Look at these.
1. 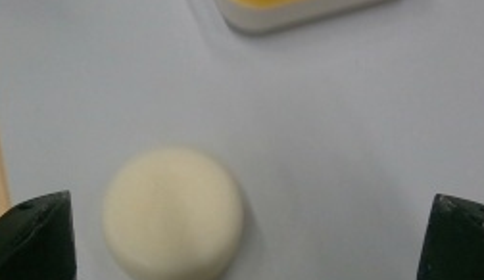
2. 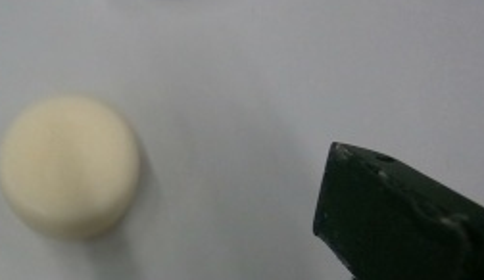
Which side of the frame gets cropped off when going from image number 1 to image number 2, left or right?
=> Left
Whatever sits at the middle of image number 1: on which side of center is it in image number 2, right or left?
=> Left
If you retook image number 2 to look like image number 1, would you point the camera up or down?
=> Up
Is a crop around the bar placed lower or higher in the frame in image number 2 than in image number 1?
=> Higher
